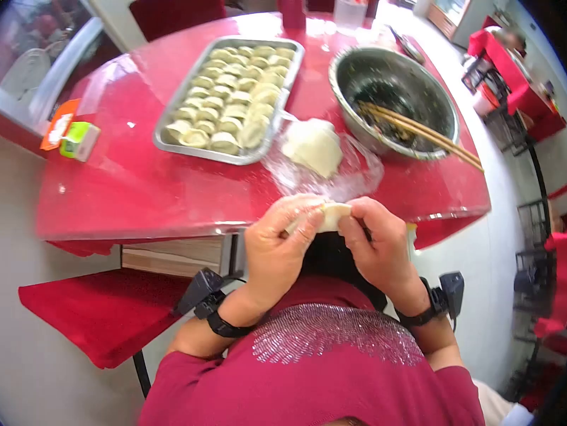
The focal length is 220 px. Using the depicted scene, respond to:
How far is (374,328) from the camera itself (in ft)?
0.696

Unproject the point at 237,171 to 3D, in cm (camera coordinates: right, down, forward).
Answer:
(-6.9, -6.4, 32.5)

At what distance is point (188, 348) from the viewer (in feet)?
0.747

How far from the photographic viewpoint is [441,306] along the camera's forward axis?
0.196 metres

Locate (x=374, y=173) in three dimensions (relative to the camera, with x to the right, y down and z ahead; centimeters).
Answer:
(13.9, -5.9, 30.7)

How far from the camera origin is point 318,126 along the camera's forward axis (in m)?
0.313

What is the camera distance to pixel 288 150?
31.9 cm

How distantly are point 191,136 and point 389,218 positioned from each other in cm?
31.1

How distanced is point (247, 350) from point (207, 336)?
0.217 feet

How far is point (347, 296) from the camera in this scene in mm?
347

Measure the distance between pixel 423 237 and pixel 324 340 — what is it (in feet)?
2.128

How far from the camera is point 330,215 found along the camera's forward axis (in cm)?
20.0

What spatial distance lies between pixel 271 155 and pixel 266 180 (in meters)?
0.038

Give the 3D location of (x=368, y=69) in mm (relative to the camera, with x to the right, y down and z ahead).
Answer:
(170, -275, 331)

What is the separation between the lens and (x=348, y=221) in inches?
7.80

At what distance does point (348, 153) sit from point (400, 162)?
0.380 feet

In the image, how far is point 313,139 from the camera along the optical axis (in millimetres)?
301
